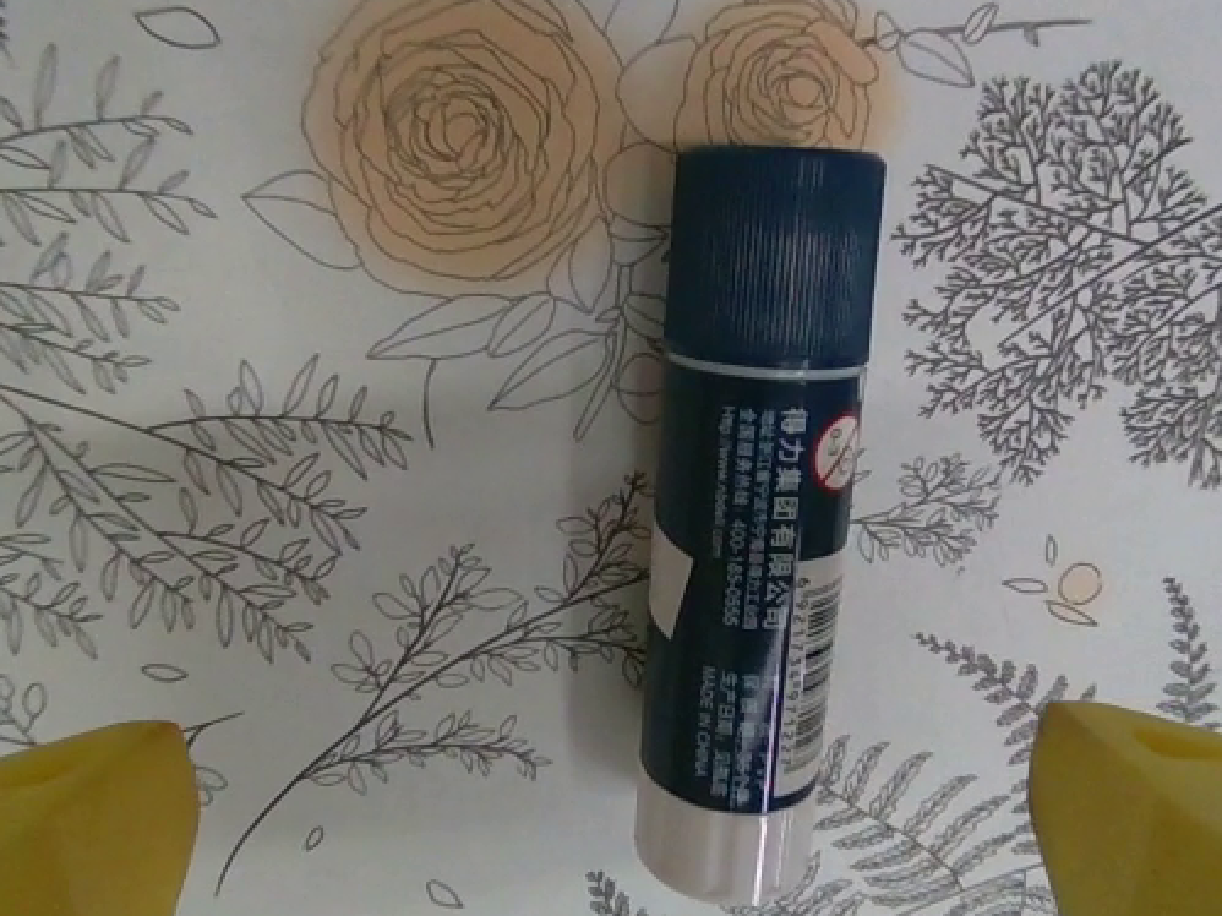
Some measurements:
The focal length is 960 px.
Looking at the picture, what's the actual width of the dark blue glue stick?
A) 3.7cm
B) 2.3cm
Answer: B
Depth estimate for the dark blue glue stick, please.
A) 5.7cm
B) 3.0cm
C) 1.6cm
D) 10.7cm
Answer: D
